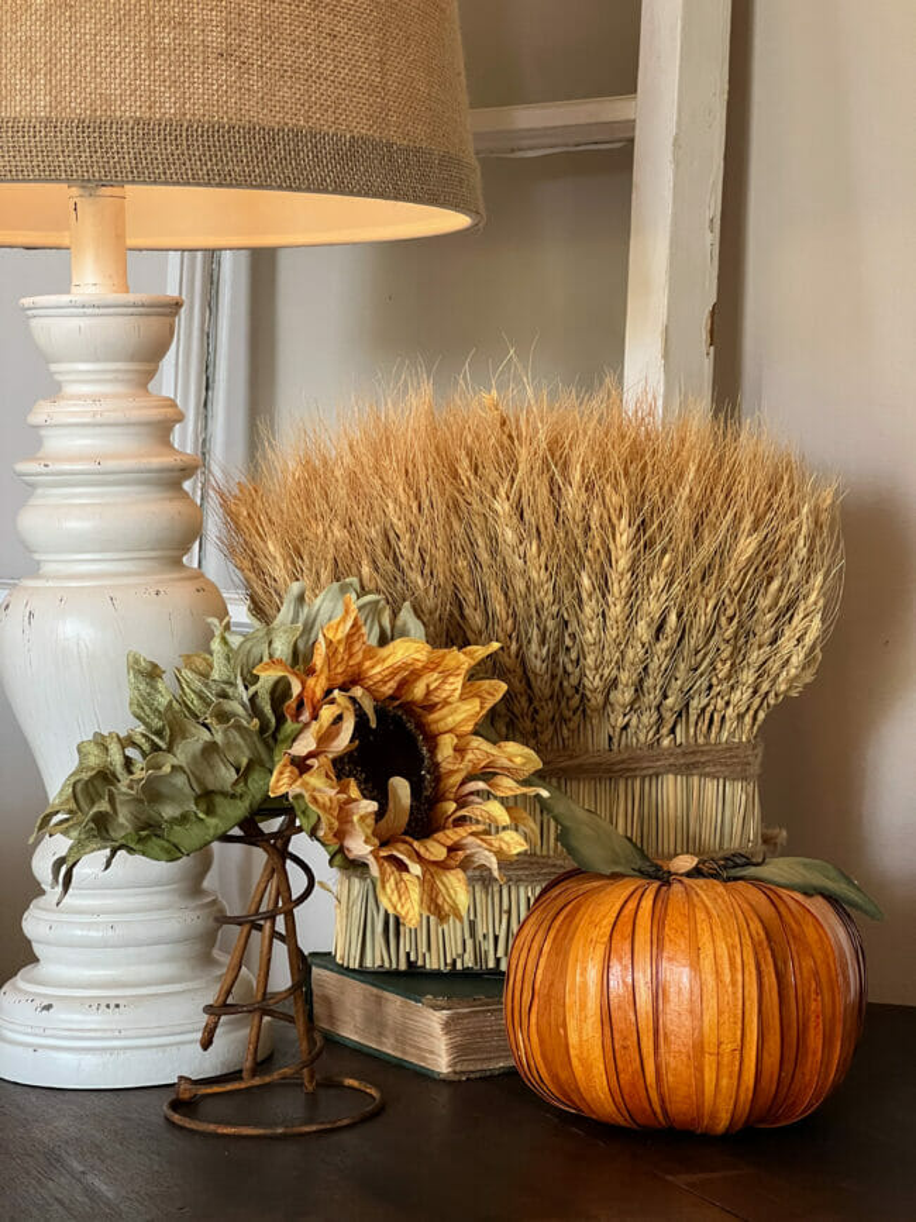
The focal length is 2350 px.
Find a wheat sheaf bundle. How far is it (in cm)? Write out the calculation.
Position in the image: (574, 571)
Edges: (265, 448), (815, 668)
Size in the image = √((815 − 265)² + (668 − 448)²) = 592 px
Physical size ≈ 24.7 cm
Distance = focal length × physical size ÷ size in the image = 2350 × 24.7 ÷ 592 = 98.0 cm
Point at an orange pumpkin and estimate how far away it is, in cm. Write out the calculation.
Position in the image: (684, 1000)
Edges: (506, 994), (864, 1005)
Size in the image = √((864 − 506)² + (1005 − 994)²) = 358 px
Physical size ≈ 13.8 cm
Distance = focal length × physical size ÷ size in the image = 2350 × 13.8 ÷ 358 = 90.6 cm
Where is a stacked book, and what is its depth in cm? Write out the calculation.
Position in the image: (415, 1016)
Edges: (312, 991), (506, 1039)
Size in the image = √((506 − 312)² + (1039 − 991)²) = 200 px
Physical size ≈ 8.5 cm
Distance = focal length × physical size ÷ size in the image = 2350 × 8.5 ÷ 200 = 99.9 cm
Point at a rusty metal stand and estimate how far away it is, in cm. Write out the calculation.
Position in the image: (264, 998)
Edges: (264, 1136), (283, 815)
Size in the image = √((283 − 264)² + (1136 − 815)²) = 322 px
Physical size ≈ 13.0 cm
Distance = focal length × physical size ÷ size in the image = 2350 × 13.0 ÷ 322 = 94.9 cm
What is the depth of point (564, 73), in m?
1.205
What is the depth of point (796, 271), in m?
1.169
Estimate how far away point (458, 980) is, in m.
1.010
